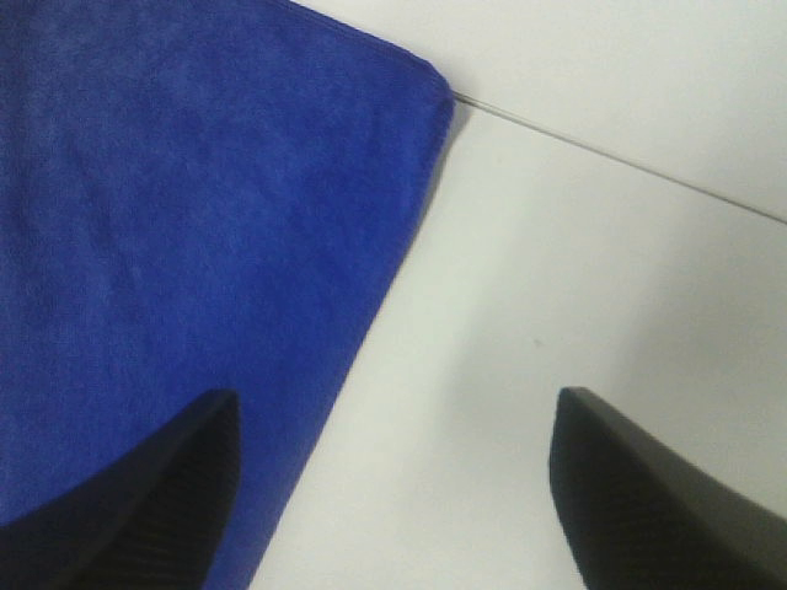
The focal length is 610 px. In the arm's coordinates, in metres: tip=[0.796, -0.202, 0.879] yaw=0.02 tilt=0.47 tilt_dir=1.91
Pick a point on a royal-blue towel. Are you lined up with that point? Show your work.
Royal-blue towel: pixel (217, 165)
Going straight down, the gripper lands at: (436, 375)
Error right in the picture ~ -0.097 m
Error up in the picture ~ 0.091 m
Picture right, in the arm's axes = (cos(yaw), sin(yaw)) = (cos(0.02), sin(0.02)) = (1.000, 0.020)
Picture up, in the arm's axes = (-sin(yaw), cos(yaw)) = (-0.020, 1.000)
Move = error right * picture right + error up * picture up = -0.097 * (1.000, 0.020) + 0.091 * (-0.020, 1.000) = (-0.099, 0.089) m
Target = tip + move = (0.796, -0.202) + (-0.099, 0.089) = (0.697, -0.113) m
Distance to move = sqrt((-0.099)**2 + 0.089**2) = 0.133 m
Lined up (within 0.02 m)? 0.133 >= 0.02, so no
